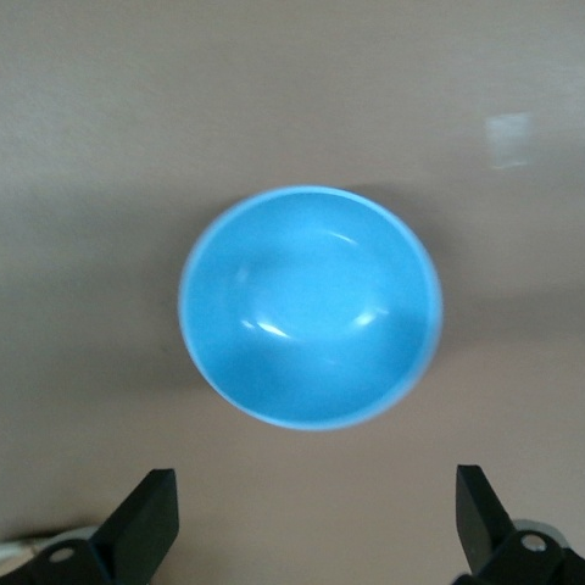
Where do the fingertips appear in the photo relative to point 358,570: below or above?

above

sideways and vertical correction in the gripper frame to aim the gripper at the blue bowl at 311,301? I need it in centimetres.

1.3 cm left, then 4.9 cm up

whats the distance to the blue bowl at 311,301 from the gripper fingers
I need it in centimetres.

13.7 cm

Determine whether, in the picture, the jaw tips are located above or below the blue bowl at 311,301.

below

